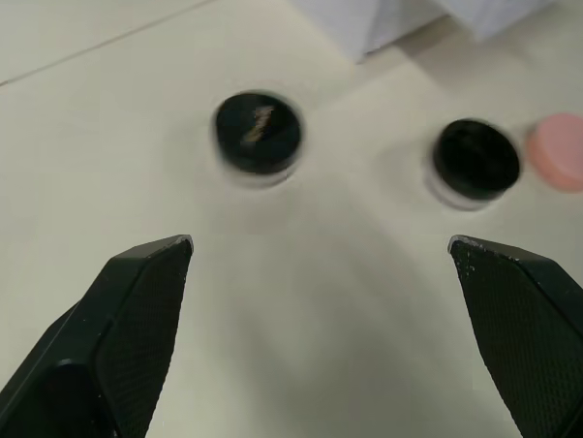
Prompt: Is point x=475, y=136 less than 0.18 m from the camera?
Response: No.

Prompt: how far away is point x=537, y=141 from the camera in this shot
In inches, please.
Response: 9.8 in.

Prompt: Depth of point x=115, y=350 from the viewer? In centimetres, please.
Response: 6.0 cm.

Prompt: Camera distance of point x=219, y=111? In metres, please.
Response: 0.217 m.

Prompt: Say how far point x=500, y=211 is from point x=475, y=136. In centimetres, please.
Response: 4.9 cm.

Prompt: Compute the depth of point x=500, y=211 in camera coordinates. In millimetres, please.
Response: 232 mm.

